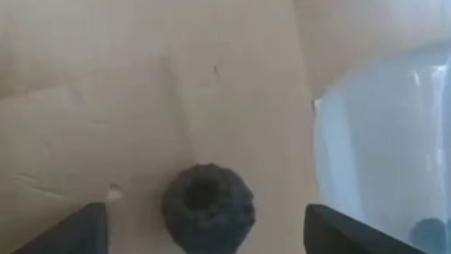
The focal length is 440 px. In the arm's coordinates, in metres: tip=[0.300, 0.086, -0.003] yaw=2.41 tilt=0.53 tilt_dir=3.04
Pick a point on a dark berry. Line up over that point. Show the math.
Dark berry: at (208, 211)
Where the gripper would land: (215, 226)
Offset right in the picture ≈ -0.002 m
Offset up in the picture ≈ 0.004 m
Picture right, in the arm's axes = (cos(yaw), sin(yaw)) = (cos(2.41), sin(2.41)) = (-0.744, 0.668)
Picture up, in the arm's axes = (-sin(yaw), cos(yaw)) = (-0.668, -0.744)
Move = offset right · picture right + offset up · picture up = -0.002 · (-0.744, 0.668) + 0.004 · (-0.668, -0.744) = (-0.001, -0.004) m
Target = tip + move = (0.300, 0.086) + (-0.001, -0.004) = (0.299, 0.082) m
Length of the move = √((-0.001)² + (-0.004)²) = 0.004 m
Already lined up (within 0.02 m)? 0.004 < 0.02, so yes
